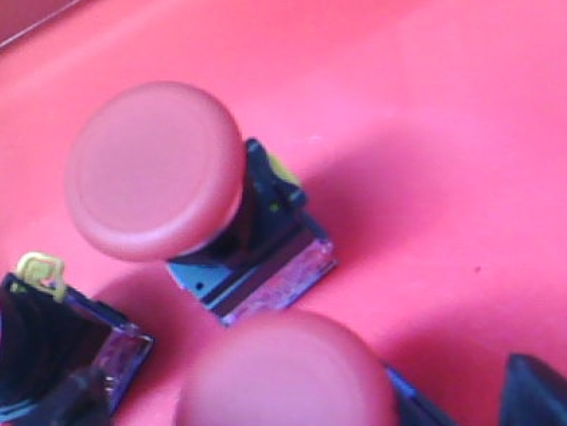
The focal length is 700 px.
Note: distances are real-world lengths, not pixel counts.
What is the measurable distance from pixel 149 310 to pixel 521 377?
13.6 cm

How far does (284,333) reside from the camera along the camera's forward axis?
0.120 meters

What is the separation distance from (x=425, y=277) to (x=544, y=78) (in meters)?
0.069

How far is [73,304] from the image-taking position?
184 mm

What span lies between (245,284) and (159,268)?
0.173 feet

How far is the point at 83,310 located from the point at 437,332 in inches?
3.67

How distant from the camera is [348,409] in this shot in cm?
11.2

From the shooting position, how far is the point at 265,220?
170 mm

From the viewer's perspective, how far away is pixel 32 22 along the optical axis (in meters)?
0.267

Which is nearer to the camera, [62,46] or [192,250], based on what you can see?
[192,250]

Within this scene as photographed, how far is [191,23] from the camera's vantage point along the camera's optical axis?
25.1cm

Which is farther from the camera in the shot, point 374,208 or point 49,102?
point 49,102

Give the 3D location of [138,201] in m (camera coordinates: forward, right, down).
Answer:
(0.141, -0.029, -0.002)

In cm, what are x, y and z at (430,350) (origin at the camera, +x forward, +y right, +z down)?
(18.6, 3.9, 3.7)

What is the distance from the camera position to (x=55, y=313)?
0.177 m

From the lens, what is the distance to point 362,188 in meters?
0.209

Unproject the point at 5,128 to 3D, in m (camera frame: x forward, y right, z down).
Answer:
(0.259, -0.100, -0.030)

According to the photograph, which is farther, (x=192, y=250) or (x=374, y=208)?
(x=374, y=208)

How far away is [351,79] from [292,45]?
26 millimetres

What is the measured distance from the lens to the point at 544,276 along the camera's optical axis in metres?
0.185

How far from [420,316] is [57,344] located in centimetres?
9.4

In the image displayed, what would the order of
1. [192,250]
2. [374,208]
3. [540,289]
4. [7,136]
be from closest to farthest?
[192,250]
[540,289]
[374,208]
[7,136]

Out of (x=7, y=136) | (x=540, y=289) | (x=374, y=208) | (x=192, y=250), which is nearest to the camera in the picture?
(x=192, y=250)
